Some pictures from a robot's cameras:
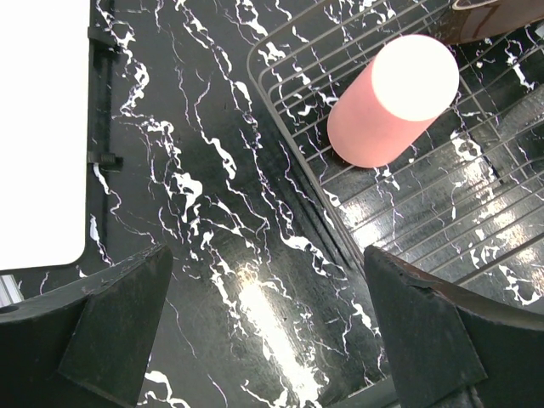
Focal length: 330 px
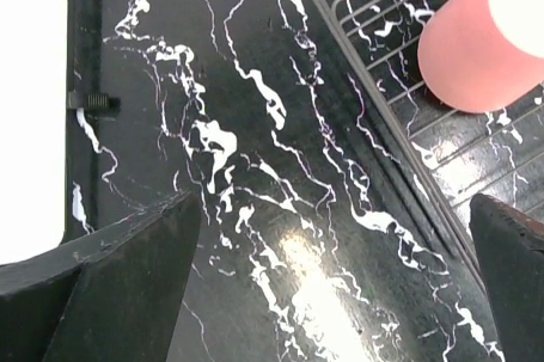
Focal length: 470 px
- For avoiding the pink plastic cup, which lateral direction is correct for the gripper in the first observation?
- left
